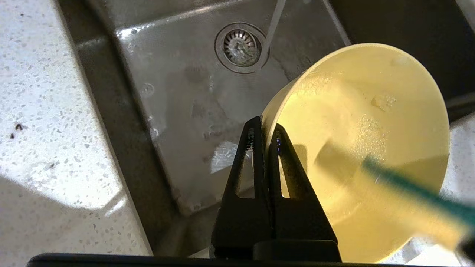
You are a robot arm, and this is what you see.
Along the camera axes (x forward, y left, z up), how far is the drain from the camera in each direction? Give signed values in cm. [51.3, -0.7, 21.9]
